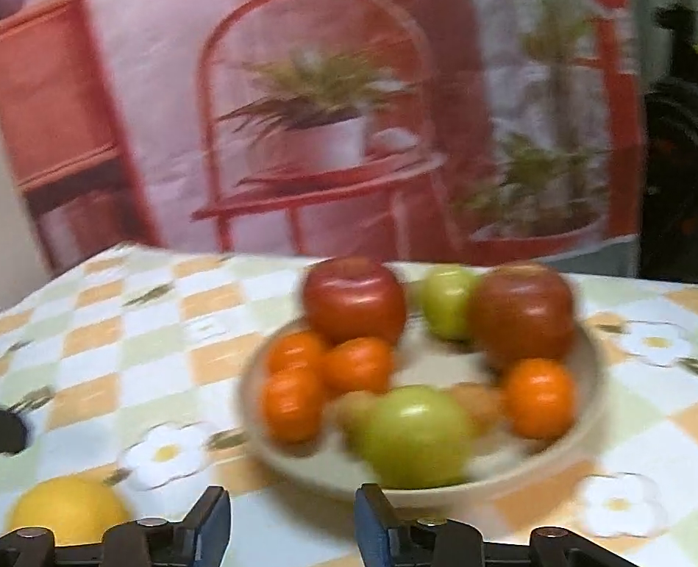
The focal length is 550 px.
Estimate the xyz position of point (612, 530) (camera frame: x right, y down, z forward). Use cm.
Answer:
(11.0, 9.5, 18.8)

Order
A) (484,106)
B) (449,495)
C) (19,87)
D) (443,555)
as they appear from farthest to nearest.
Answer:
(484,106)
(19,87)
(449,495)
(443,555)

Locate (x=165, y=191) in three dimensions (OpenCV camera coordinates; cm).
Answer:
(-30.0, -16.0, 87.5)

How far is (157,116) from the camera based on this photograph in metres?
0.828

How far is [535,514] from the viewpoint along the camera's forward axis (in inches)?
8.11

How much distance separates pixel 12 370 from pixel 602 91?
1135 millimetres

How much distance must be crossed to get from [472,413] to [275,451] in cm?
9.7

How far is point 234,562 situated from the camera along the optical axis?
0.677ft

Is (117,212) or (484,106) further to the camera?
(484,106)

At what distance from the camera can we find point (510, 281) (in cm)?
27.5

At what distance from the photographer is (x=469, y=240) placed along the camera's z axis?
107.1cm

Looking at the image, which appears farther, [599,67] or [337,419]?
[599,67]

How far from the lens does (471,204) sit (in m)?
1.045

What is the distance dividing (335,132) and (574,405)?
0.771 m

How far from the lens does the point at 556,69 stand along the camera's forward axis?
3.237 ft

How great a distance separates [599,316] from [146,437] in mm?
301

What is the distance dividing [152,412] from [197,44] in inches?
27.03

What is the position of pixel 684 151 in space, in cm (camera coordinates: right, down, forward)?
(74.8, -32.1, 103.9)

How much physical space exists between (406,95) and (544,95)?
11.60 inches

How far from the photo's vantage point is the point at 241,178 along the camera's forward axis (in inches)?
35.79

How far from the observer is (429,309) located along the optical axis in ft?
1.064

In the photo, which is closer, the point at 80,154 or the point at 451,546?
the point at 451,546

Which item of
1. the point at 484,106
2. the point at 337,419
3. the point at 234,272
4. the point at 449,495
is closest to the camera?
the point at 449,495
